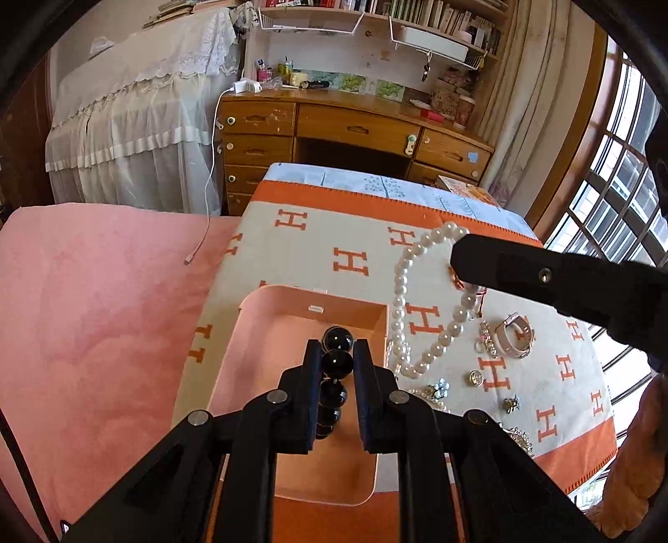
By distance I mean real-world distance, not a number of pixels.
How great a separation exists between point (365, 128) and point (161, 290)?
903 mm

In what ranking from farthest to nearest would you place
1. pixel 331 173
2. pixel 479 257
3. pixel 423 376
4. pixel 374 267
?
pixel 331 173 → pixel 374 267 → pixel 423 376 → pixel 479 257

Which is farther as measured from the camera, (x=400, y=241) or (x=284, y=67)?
(x=284, y=67)

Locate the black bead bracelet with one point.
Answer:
(334, 384)

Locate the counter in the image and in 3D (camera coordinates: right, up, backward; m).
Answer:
(317,242), at (-0.020, 0.056, -0.352)

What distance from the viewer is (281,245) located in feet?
1.112

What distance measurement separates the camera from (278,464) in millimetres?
172

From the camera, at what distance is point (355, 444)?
0.192 meters

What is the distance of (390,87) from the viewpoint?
1.112 m

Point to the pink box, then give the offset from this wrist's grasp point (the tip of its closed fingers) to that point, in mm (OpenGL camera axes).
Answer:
(267, 334), offset (-65, -17, -121)

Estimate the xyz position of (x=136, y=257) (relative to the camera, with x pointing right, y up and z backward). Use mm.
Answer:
(-433, 57, -446)

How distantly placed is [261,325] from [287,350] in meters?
0.037

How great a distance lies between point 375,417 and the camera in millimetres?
72

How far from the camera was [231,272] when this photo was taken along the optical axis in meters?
0.298

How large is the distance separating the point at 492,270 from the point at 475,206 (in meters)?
0.555

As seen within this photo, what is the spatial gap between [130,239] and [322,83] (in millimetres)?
1213

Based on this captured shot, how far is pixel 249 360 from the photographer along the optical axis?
8.98 inches

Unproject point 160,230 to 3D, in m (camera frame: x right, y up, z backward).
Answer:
(-0.411, 0.127, -0.507)

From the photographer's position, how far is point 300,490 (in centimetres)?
16.0

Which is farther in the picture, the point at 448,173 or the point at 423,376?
the point at 448,173
